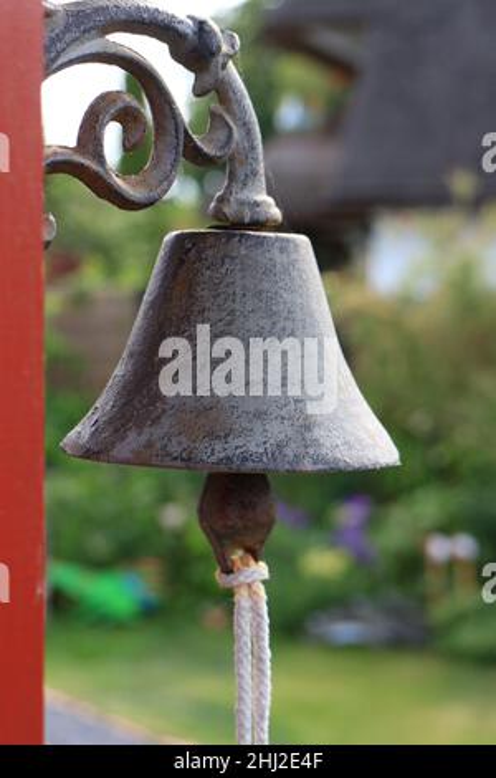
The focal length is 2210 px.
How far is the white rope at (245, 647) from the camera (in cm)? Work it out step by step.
Edges: (241, 552), (247, 744)
Physical size ≈ 7.0 cm
Size in the image = √((247 - 241)² + (744 - 552)²) = 192 px
Depth = focal length · physical size / size in the image = 2210 · 7.0 / 192 = 80.6 cm
